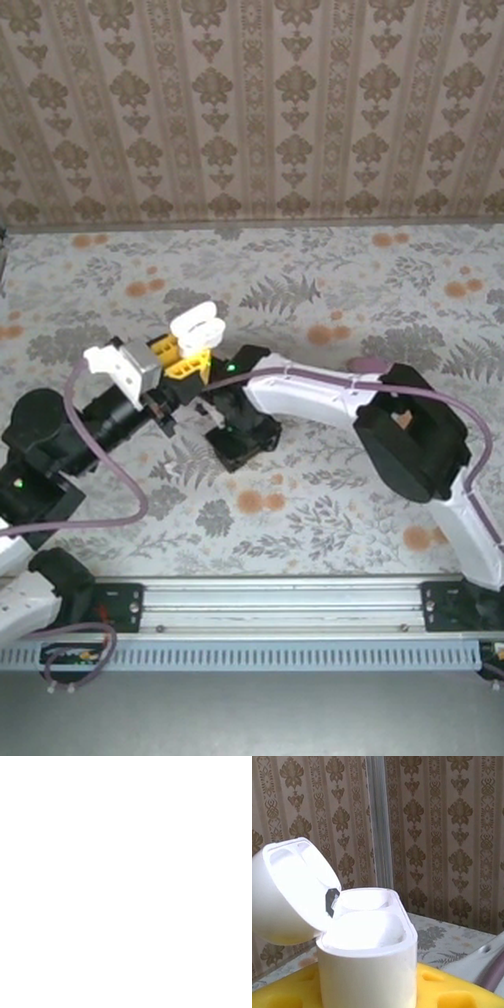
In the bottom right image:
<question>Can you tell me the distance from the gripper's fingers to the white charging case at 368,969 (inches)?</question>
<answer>About 1.5 inches</answer>
